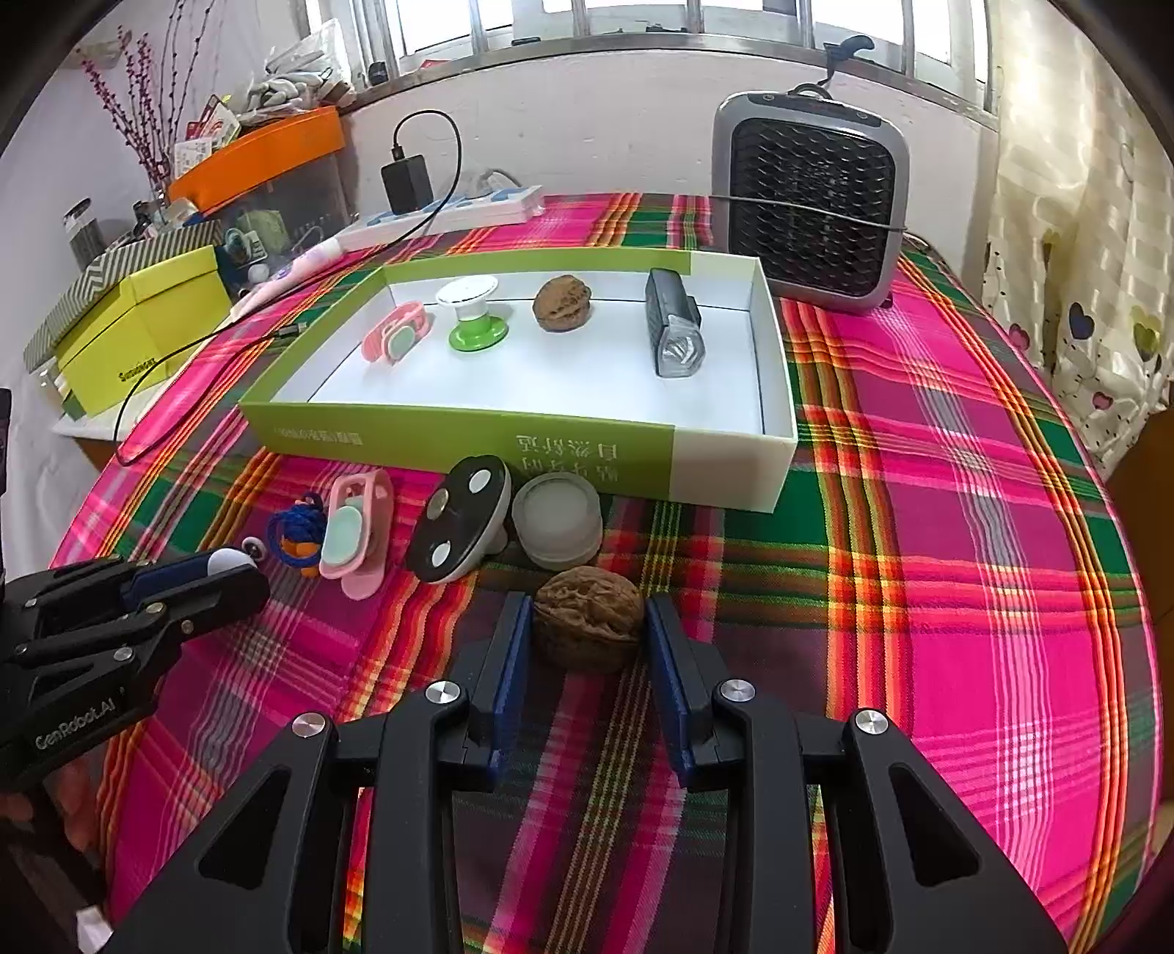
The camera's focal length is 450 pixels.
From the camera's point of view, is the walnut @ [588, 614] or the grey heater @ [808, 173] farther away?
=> the grey heater
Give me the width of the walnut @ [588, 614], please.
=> 2.7 cm
